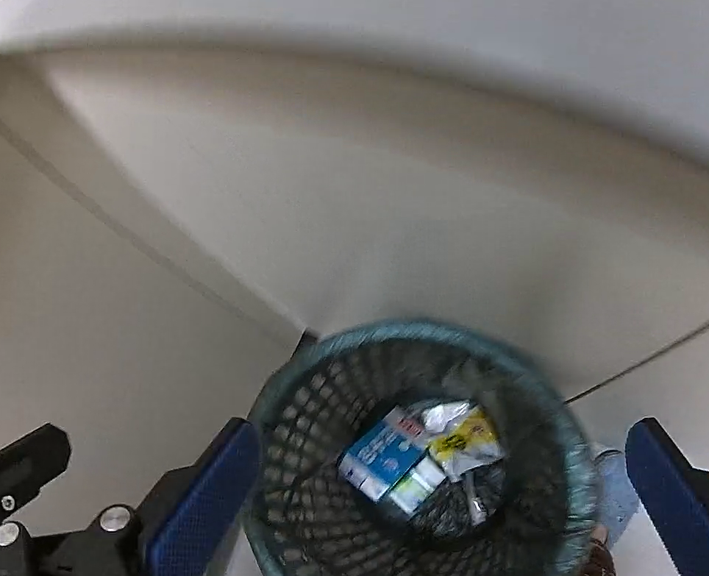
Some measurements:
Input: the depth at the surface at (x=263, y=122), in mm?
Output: I'd say 180 mm.
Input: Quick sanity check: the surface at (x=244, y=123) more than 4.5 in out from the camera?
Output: Yes.
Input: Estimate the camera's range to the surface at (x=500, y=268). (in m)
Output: Looks like 0.21 m.
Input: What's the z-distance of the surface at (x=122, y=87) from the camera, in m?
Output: Roughly 0.21 m.
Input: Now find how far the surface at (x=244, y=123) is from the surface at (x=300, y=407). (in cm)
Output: It comes to 26 cm.
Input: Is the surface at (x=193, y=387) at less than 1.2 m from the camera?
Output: Yes.
